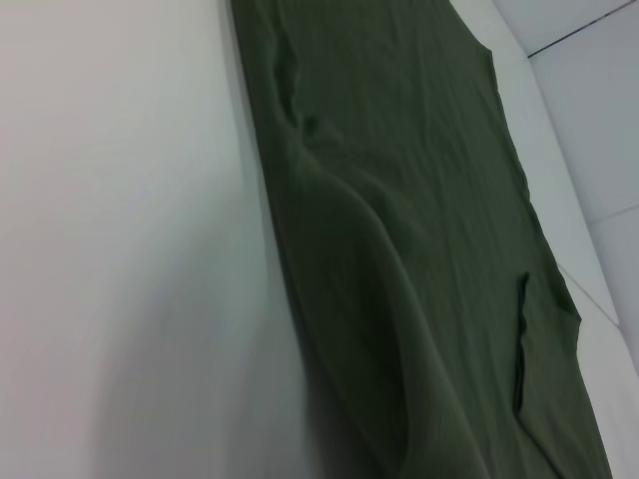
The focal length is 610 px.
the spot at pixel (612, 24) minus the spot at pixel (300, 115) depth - 0.784 metres
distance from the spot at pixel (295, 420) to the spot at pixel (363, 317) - 0.061 metres
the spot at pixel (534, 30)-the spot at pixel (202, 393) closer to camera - the spot at pixel (202, 393)
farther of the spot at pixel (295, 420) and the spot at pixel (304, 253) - the spot at pixel (304, 253)
